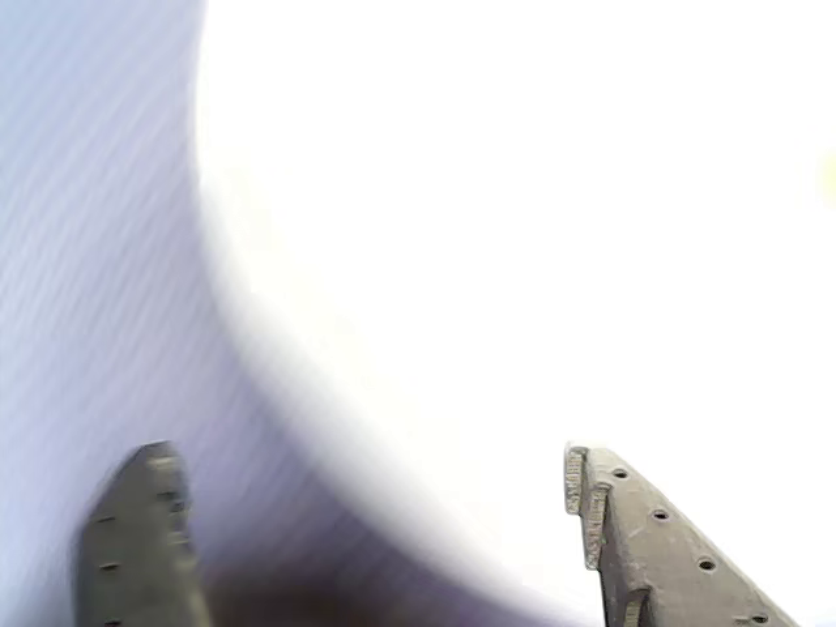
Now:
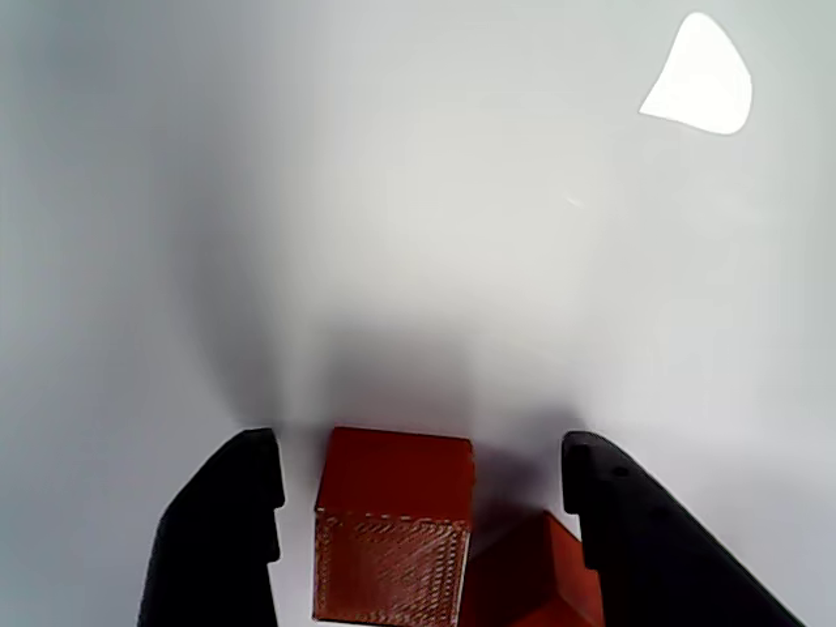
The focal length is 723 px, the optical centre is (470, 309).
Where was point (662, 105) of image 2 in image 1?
out of view
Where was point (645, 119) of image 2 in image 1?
out of view
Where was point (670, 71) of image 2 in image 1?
out of view
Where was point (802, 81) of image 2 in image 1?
out of view
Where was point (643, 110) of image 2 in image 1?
out of view
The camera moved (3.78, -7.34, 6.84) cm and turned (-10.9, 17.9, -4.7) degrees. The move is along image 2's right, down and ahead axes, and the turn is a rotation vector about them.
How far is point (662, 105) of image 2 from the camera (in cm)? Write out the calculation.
Match in image 1: out of view, so can't triangulate
Depth by eye ~ 9.3 cm
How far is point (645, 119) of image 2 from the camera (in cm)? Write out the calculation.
Match in image 1: out of view, so can't triangulate
Depth by eye ~ 9.3 cm
